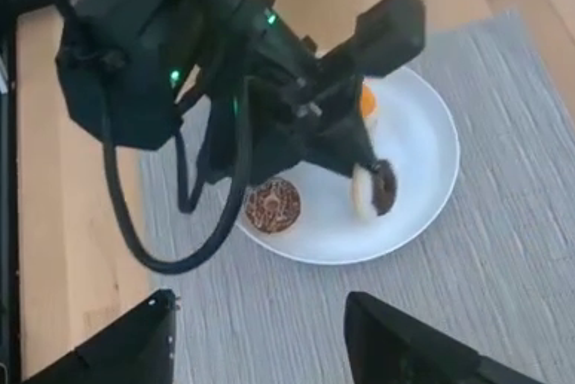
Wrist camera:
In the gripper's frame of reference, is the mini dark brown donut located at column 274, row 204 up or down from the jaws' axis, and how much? down 0.052 meters
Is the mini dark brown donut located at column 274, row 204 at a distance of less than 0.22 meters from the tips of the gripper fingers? no
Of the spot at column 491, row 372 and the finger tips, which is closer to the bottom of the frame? the spot at column 491, row 372
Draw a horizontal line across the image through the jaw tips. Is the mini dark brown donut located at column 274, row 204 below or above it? above
